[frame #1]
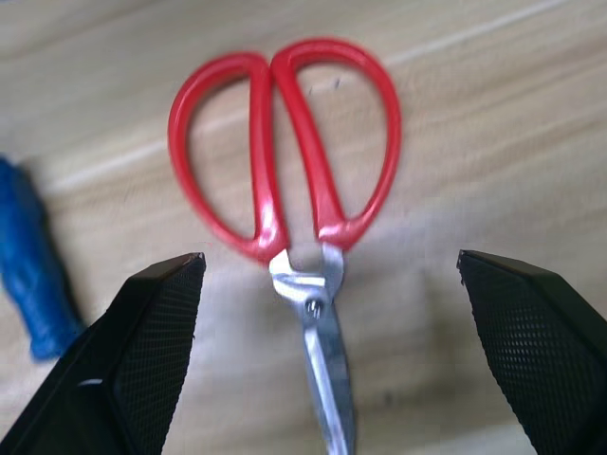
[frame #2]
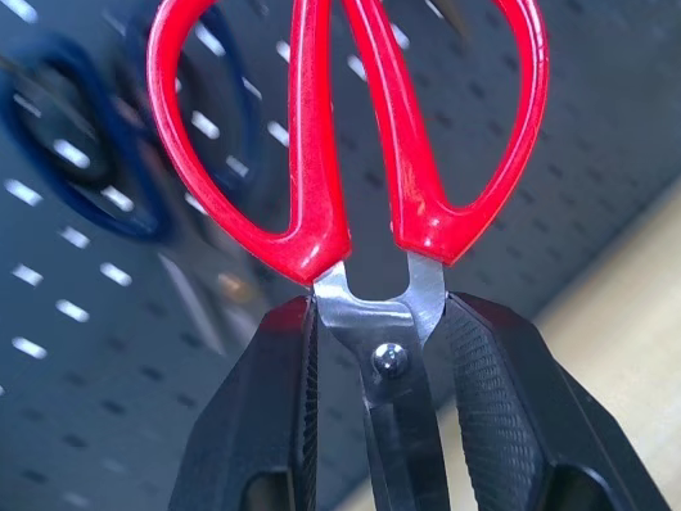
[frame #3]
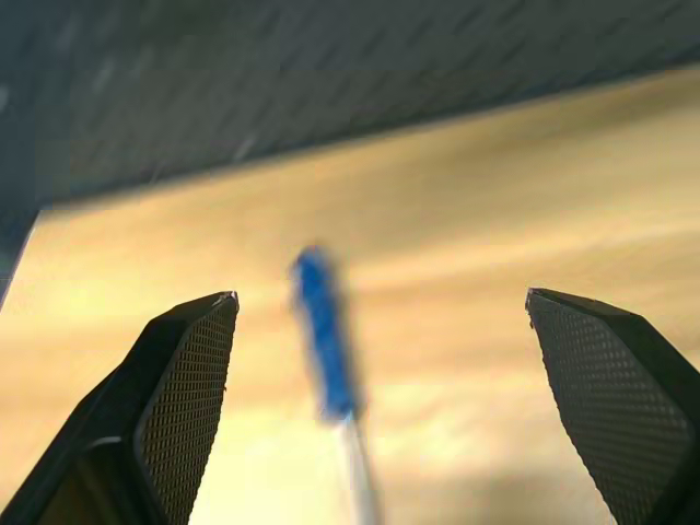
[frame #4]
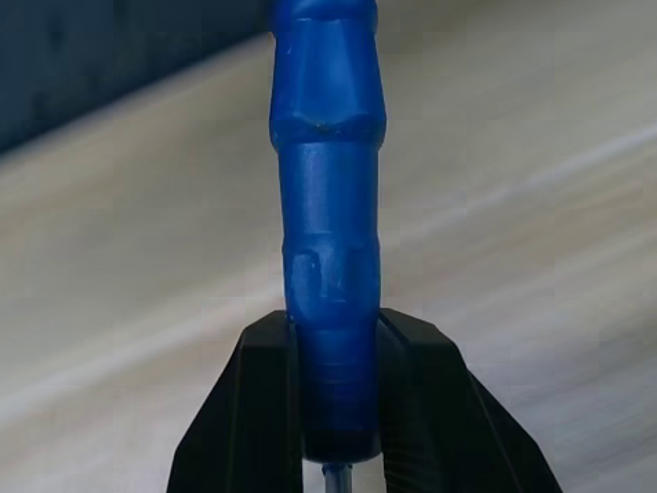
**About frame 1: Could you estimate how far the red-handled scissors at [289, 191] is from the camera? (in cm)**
Roughly 14.9 centimetres.

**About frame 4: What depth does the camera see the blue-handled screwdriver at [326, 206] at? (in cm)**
9.3 centimetres, roughly.

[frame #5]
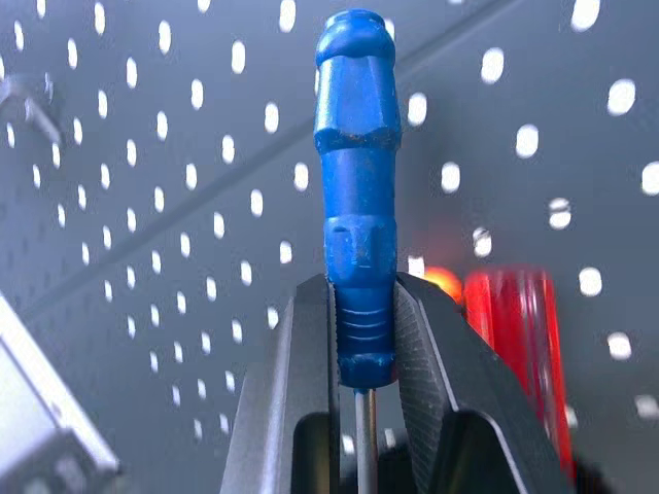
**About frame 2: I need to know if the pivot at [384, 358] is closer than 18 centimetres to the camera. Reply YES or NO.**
YES.

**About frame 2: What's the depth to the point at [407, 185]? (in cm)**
I'd estimate 9.5 centimetres.

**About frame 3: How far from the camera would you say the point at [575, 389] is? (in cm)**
Somewhere near 8.4 centimetres.

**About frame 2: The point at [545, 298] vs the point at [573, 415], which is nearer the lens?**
Pretty sure it's the point at [573, 415].

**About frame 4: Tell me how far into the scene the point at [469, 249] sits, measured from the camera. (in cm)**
Estimated at 17.4 centimetres.

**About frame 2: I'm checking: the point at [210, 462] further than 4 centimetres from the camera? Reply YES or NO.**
YES.

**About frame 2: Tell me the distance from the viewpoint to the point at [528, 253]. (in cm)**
Close to 29.9 centimetres.

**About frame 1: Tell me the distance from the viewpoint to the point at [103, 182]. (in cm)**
The camera is 16.3 centimetres from the point at [103, 182].

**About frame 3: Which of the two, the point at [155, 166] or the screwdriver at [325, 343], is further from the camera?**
Farther: the point at [155, 166]

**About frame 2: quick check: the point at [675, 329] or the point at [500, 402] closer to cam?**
The point at [500, 402] is nearer.

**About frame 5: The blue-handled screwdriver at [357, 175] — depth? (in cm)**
9.1 centimetres, roughly.

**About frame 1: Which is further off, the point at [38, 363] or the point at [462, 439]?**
My answer is the point at [38, 363].

